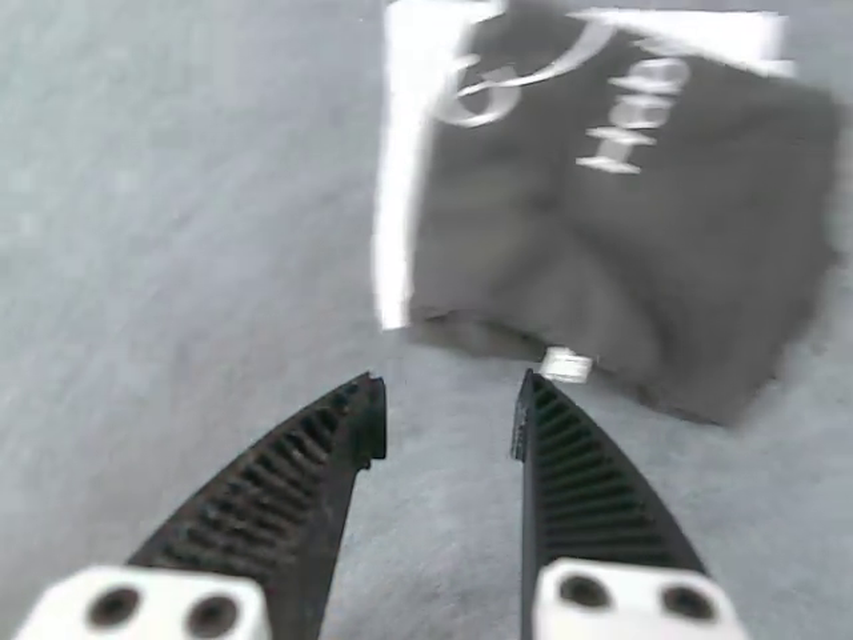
For the folded dark grey shirt @ (627, 228), is its width over 80 millimetres? Answer yes or no.
yes

Give the depth of the folded dark grey shirt @ (627, 228) relative to the camera. Answer in millimeters. Reply in plain English.
The folded dark grey shirt @ (627, 228) sits about 256 millimetres away.

